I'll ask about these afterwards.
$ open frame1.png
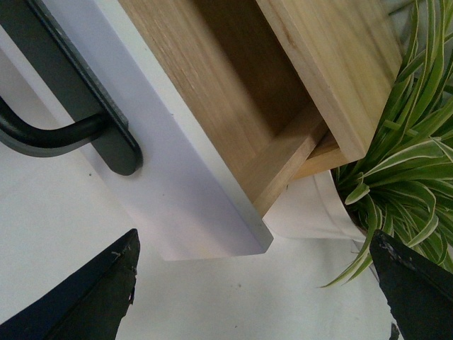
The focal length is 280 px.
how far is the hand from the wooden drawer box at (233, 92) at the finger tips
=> 15.1 centimeters, roughly.
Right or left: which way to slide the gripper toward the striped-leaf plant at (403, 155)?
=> Should be right.
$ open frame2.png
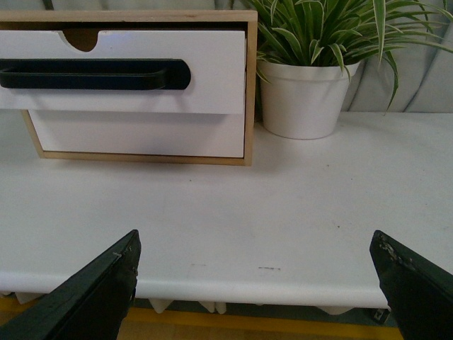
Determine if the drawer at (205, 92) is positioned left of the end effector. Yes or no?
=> yes
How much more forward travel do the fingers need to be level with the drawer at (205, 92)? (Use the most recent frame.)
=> Around 22.0 centimeters to go.
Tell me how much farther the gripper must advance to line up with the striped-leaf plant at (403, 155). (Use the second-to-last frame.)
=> Estimated 8.5 centimeters.
